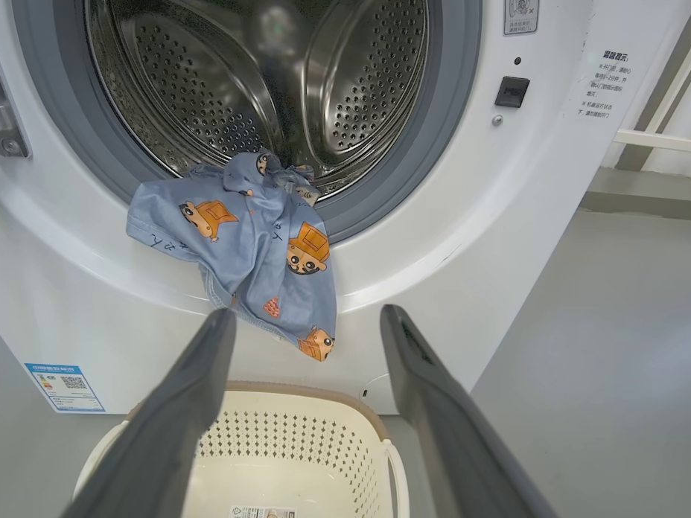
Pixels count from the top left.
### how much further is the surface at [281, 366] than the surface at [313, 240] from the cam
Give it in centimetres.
9.6 cm

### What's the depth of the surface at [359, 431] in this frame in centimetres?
41.7 cm

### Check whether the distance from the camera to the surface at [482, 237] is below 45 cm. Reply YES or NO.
YES

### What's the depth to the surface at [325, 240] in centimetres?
34.0 cm

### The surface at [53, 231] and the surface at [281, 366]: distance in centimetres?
27.3 cm

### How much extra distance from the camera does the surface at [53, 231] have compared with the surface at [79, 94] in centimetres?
4.7 cm

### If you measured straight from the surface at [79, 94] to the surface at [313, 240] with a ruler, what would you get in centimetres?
21.8 cm

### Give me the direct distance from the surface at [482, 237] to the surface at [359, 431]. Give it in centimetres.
25.2 cm

